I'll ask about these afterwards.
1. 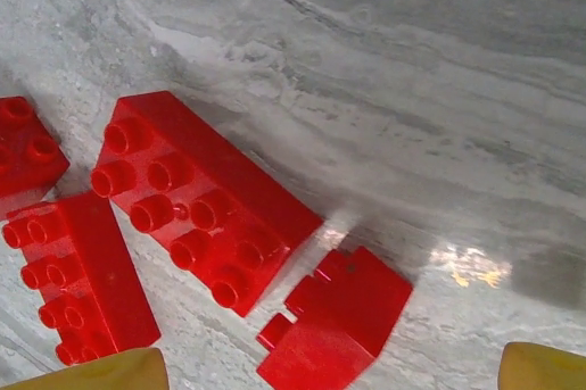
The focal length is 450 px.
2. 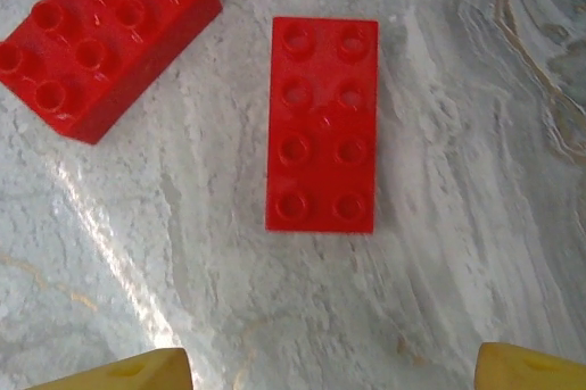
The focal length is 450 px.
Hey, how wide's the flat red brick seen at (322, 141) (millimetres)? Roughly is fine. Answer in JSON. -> {"value_mm": 32}
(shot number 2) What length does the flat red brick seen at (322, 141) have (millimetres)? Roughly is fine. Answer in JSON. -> {"value_mm": 63}
